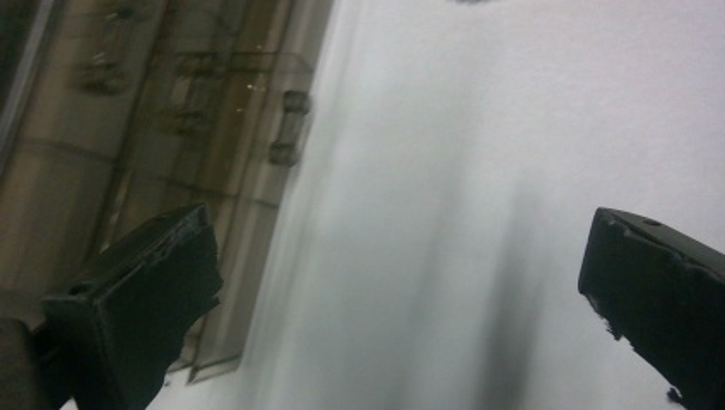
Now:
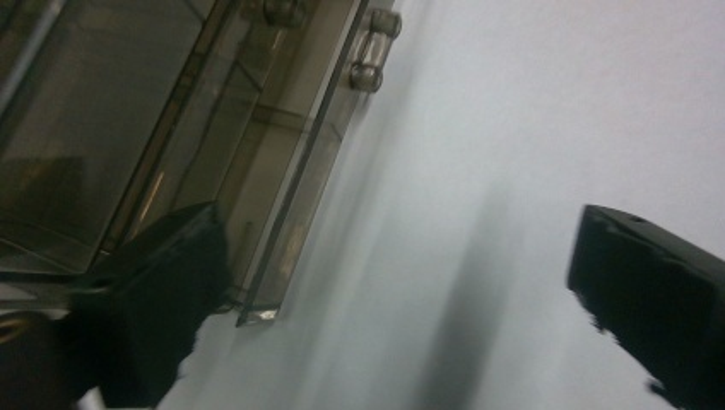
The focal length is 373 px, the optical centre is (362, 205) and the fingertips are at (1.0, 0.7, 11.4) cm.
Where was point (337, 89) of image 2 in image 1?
[264, 168]
